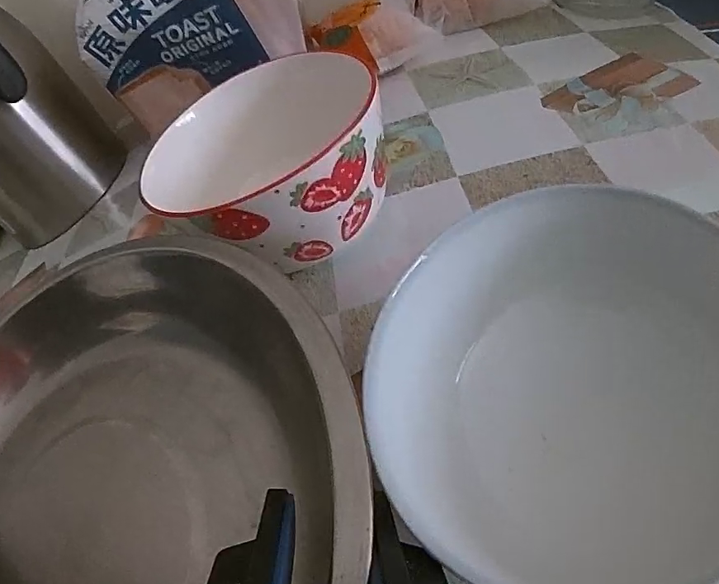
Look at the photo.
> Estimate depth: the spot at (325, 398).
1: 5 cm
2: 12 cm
2
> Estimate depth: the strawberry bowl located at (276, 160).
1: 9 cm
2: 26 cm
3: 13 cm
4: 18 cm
2
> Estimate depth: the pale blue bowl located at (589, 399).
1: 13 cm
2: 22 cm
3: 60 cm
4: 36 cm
1
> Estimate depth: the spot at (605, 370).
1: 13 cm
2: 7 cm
1
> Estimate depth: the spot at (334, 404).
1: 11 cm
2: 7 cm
1
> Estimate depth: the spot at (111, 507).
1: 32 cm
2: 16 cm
2
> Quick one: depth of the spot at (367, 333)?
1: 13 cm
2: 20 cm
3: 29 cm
2
